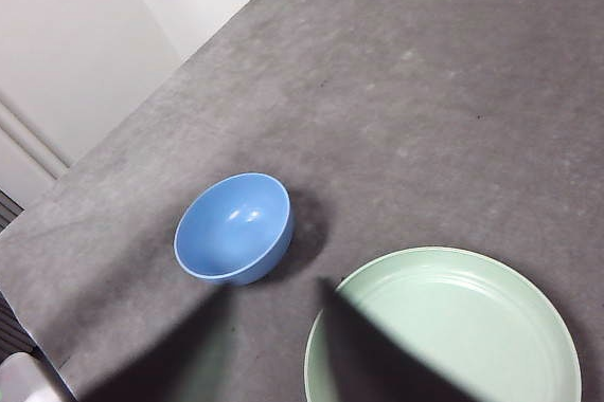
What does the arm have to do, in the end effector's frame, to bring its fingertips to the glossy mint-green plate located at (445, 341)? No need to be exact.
Shift 0.14 meters right, 0.19 meters down and 0.21 meters forward.

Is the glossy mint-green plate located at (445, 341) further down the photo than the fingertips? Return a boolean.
True.

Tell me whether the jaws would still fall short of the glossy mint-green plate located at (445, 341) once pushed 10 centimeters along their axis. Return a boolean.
true

